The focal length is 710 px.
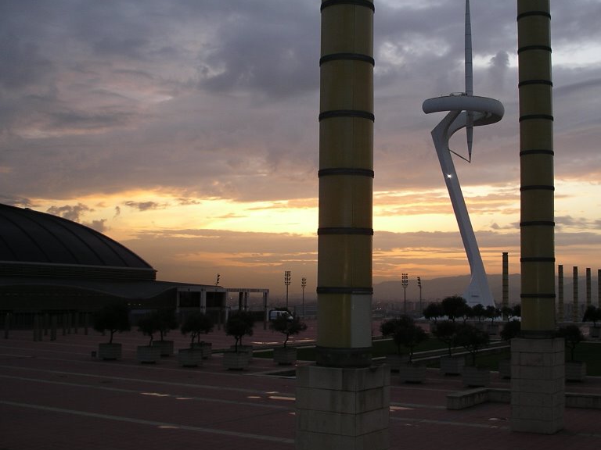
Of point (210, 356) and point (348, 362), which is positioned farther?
point (210, 356)

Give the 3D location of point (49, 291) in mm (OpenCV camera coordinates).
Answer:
(-24422, 6489, 71199)

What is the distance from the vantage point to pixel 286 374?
105ft

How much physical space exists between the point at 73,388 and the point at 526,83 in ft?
61.7

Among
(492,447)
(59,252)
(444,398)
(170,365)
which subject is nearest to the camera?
(492,447)

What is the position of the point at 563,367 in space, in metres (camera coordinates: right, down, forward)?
(6.93, 3.77, 18.61)

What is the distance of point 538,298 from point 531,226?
193 centimetres

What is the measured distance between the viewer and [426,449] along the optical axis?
1588cm

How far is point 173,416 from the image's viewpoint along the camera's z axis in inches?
808

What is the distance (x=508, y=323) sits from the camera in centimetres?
3274

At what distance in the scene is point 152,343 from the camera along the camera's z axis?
38.7 m

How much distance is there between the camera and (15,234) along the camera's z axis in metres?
76.9

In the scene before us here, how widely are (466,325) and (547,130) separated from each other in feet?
53.5

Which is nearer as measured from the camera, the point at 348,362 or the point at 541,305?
the point at 348,362

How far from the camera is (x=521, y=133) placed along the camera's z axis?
19.2 metres

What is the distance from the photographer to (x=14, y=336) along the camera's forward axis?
55.7m

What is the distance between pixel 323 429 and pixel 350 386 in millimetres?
776

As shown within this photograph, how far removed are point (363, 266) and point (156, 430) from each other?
387 inches

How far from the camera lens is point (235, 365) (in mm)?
33005

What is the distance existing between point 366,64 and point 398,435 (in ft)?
33.2

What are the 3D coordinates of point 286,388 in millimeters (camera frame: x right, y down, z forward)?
(-496, 6137, 27009)

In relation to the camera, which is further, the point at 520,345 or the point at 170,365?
the point at 170,365

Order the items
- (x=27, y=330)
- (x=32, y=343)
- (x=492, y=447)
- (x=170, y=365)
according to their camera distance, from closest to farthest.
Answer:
(x=492, y=447)
(x=170, y=365)
(x=32, y=343)
(x=27, y=330)
